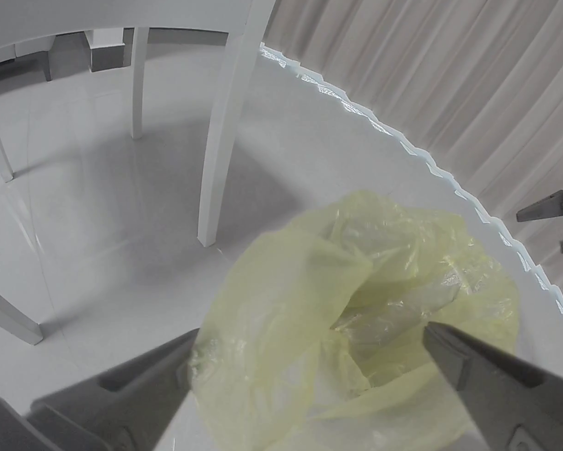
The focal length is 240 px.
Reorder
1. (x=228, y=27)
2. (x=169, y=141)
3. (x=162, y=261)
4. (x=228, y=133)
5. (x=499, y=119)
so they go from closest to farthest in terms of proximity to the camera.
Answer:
(x=228, y=27) < (x=228, y=133) < (x=162, y=261) < (x=169, y=141) < (x=499, y=119)

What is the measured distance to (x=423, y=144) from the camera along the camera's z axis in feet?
3.65

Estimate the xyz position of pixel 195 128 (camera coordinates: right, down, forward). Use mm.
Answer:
(-260, -282, 660)

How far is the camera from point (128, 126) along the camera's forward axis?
57.6cm

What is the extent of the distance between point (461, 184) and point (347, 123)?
2.237 feet

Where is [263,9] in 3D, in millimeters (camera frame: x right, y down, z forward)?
(-24, -197, 171)

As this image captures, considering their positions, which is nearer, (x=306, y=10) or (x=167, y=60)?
(x=167, y=60)

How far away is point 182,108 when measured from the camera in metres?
0.70

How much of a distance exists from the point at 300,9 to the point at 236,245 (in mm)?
1659

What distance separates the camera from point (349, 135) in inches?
38.63

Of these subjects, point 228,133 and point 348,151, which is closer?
point 228,133

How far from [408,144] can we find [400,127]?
11.7cm

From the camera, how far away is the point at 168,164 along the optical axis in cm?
53.9

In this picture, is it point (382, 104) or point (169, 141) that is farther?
point (382, 104)

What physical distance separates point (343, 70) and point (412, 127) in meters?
0.56

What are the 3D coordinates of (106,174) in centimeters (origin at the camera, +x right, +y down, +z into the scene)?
(-38.8, -10.5, 46.2)

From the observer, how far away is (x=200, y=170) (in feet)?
1.84

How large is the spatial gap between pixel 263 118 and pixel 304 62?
0.89 meters

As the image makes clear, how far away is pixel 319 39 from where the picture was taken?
123.0cm

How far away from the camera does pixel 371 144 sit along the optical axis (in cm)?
100.0

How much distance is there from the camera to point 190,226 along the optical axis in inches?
18.03

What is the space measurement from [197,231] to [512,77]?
53.64 inches

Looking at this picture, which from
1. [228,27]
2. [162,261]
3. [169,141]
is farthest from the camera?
[169,141]
